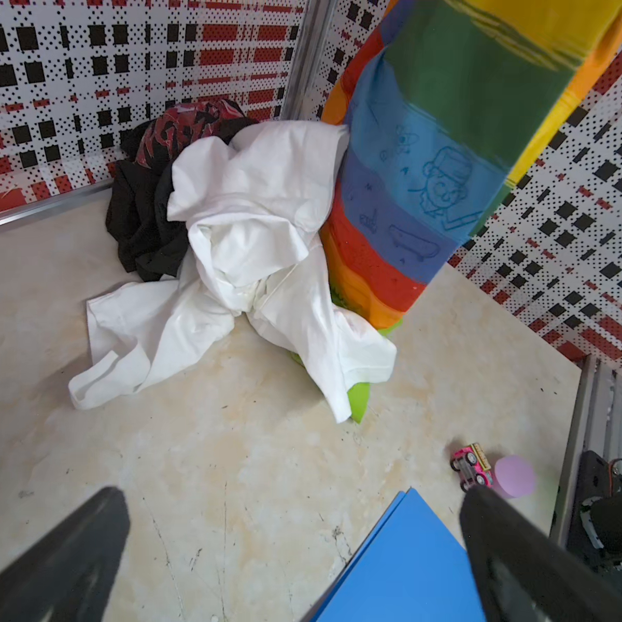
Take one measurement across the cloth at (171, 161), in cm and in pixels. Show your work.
Physical size ≈ 22.4 cm
Endpoints: (120, 260), (203, 102)
Size in the image = √((203 - 120)² + (260 - 102)²) = 178 px
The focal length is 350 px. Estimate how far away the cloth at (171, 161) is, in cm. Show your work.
Depth = focal length × physical size / size in the image = 350 × 22.4 / 178 = 44.0 cm
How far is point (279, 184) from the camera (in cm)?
34.8
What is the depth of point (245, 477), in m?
0.350
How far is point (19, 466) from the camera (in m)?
0.303
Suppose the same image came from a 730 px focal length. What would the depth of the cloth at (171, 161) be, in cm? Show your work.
Depth = focal length × physical size / size in the image = 730 × 22.4 / 178 = 91.9 cm
